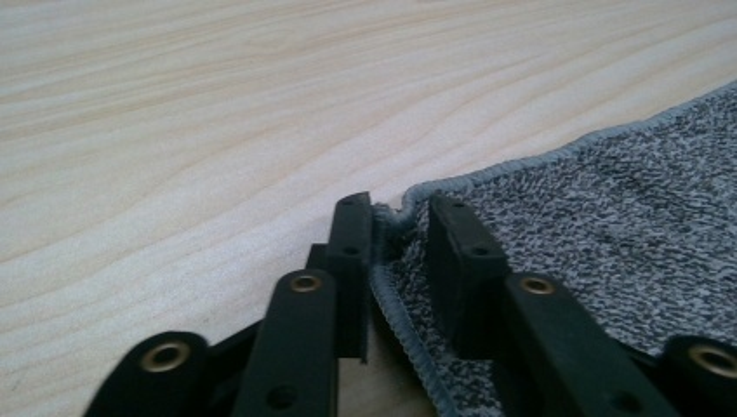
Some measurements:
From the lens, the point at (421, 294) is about 9.3 centimeters away.
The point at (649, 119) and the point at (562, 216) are 8.0 centimeters apart.
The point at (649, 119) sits 14.8 centimeters from the camera.
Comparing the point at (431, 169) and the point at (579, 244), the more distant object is the point at (431, 169).
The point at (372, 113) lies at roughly 14.4 centimeters from the camera.
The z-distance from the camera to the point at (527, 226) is 10.4 centimeters.
